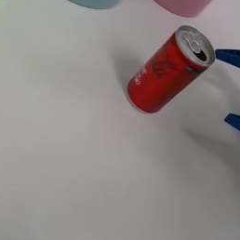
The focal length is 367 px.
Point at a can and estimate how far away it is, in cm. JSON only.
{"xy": [168, 71], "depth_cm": 38.7}
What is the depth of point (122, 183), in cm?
38.3
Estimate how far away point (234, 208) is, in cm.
45.1
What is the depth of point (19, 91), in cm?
37.0
